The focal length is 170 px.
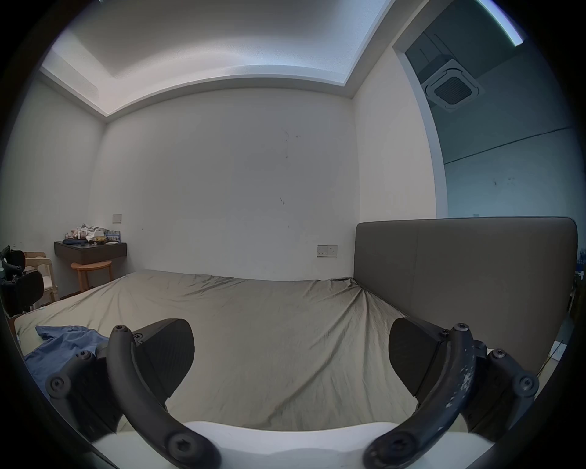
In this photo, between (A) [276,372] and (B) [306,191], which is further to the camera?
(B) [306,191]

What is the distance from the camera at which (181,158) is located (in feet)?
4.177

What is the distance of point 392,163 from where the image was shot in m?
0.970

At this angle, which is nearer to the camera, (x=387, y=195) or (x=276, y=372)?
(x=276, y=372)

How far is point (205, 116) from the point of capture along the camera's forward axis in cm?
127.7

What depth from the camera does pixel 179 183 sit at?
128.3 centimetres

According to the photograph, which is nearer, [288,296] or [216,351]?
[216,351]

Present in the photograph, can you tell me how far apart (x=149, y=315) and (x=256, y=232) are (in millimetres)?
976

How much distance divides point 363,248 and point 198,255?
1.355m

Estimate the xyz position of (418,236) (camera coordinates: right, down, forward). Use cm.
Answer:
(59.6, 0.5, 68.6)

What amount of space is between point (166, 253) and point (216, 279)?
567 millimetres

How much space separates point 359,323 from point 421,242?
0.478m

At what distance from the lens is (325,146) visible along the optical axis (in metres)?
1.412

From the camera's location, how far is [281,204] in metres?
1.390

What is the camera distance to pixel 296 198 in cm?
140.1

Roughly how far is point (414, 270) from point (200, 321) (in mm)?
1037

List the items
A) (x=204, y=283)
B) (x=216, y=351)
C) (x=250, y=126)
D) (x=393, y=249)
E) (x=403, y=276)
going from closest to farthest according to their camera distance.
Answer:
(x=216, y=351), (x=403, y=276), (x=393, y=249), (x=204, y=283), (x=250, y=126)

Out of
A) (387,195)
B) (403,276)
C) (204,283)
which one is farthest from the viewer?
(204,283)

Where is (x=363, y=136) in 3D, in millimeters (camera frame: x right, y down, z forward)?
(629, -877, 1308)

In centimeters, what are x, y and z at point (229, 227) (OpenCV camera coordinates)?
(-51.8, -6.6, 135.2)

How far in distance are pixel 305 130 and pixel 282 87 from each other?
23.04 inches

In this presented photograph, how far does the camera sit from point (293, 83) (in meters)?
1.282

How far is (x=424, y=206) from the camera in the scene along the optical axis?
72.1 centimetres
